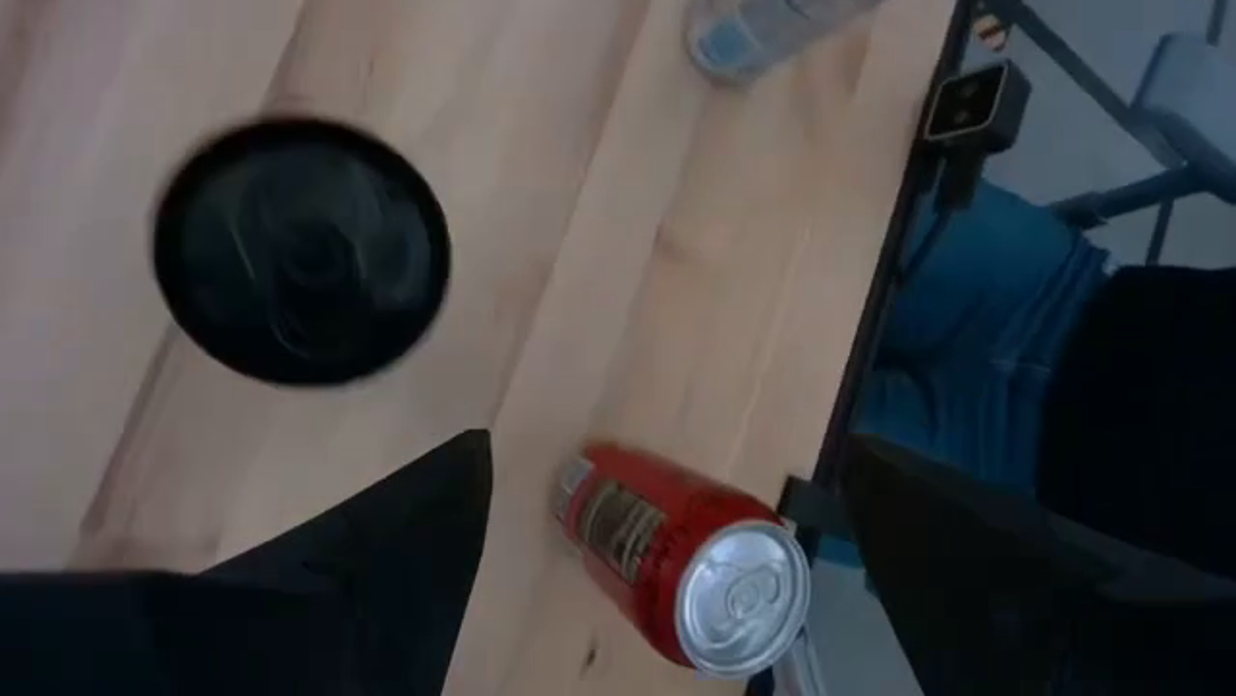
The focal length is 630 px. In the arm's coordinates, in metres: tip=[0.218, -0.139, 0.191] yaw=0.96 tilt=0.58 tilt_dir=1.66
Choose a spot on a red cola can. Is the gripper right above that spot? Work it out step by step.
Red cola can: pixel (692, 553)
Where the gripper would land: (451, 402)
Error right in the image: about 0.055 m
Error up in the image: about -0.045 m
Image right, in the arm's axes = (cos(yaw), sin(yaw)) = (cos(0.96), sin(0.96)) = (0.574, 0.819)
Image up, in the arm's axes = (-sin(yaw), cos(yaw)) = (-0.819, 0.574)
Move = error right * image right + error up * image up = 0.055 * (0.574, 0.819) + (-0.045) * (-0.819, 0.574) = (0.068, 0.019) m
New position = tip + move = (0.218, -0.139) + (0.068, 0.019) = (0.286, -0.120) m
Length of the move = sqrt(0.068^2 + 0.019^2) = 0.071 m
Lined up (within 0.02 m)? 0.071 >= 0.02, so no
